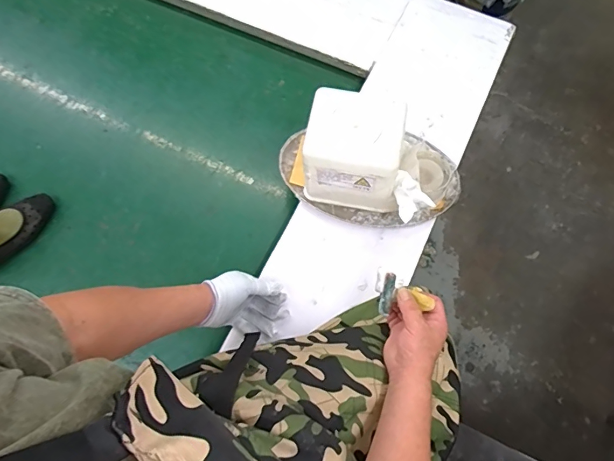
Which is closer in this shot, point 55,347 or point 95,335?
point 55,347

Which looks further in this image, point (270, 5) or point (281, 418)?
point (270, 5)

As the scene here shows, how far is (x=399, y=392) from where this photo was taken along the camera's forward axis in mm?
542

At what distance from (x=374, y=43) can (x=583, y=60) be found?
1395 millimetres

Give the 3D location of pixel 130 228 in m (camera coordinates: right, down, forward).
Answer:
(-0.344, -0.004, 0.880)

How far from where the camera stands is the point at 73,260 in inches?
33.91

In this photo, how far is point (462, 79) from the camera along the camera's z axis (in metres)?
0.88

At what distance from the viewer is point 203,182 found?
0.91 meters

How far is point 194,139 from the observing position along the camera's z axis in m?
0.93

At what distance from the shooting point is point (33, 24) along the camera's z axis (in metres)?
1.09

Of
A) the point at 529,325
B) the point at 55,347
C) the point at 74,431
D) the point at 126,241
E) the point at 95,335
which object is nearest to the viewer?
the point at 74,431

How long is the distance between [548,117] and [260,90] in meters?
1.30

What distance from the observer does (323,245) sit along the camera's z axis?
0.78 metres

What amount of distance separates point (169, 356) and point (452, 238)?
43.88 inches

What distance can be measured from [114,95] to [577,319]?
154.3 centimetres

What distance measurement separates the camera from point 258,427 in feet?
1.66

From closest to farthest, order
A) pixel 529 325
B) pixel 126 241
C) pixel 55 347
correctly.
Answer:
1. pixel 55 347
2. pixel 126 241
3. pixel 529 325

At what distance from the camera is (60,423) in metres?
0.25

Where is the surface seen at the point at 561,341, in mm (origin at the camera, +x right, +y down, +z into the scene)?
(855, 372, 1404)

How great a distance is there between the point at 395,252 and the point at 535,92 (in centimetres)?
138.3

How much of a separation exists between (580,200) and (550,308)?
43.6cm

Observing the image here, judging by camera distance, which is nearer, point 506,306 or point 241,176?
point 241,176

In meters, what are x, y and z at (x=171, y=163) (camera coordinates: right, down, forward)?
(-0.282, -0.140, 0.925)
